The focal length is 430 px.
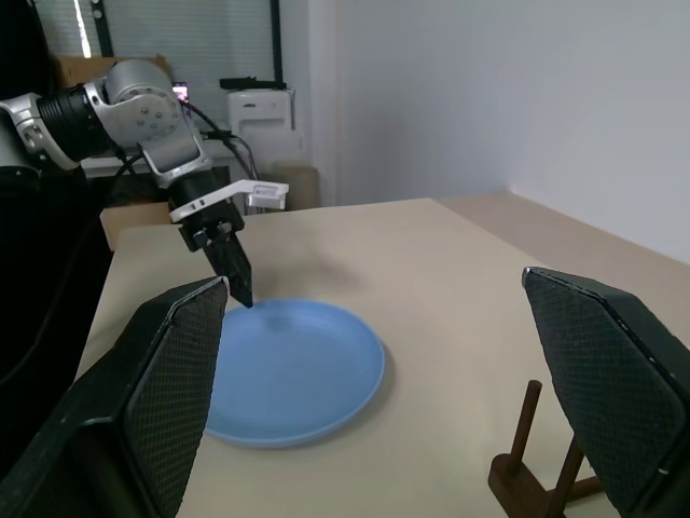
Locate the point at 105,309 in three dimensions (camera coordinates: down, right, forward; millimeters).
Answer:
(58, -268, 487)

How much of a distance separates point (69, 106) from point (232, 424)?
0.295 metres

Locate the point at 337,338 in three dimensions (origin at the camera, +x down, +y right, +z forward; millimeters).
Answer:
(79, 0, 428)

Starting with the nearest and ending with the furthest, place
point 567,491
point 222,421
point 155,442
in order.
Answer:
point 155,442 < point 567,491 < point 222,421

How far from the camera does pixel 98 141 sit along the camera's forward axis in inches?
14.77

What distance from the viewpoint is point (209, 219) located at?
417mm

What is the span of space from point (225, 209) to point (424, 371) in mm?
245

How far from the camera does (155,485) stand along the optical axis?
6.3cm

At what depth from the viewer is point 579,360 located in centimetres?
8.0

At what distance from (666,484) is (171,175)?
417 mm

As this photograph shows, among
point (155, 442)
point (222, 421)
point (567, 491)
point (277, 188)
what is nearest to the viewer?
point (155, 442)

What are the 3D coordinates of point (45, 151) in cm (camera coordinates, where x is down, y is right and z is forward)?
(-9.2, -25.0, 35.9)

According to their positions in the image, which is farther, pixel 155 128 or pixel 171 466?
pixel 155 128

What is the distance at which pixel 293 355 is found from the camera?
1.326ft

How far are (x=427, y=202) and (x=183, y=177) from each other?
55.8cm

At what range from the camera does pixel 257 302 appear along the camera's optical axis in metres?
0.455

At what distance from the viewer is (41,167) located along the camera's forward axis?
367 mm

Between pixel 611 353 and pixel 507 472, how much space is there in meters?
0.247

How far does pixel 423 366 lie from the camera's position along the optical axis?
393 millimetres

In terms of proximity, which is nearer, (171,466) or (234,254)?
(171,466)

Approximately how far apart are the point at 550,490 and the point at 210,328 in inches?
10.56

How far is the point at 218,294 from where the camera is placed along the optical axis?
0.096m

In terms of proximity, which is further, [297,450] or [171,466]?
[297,450]
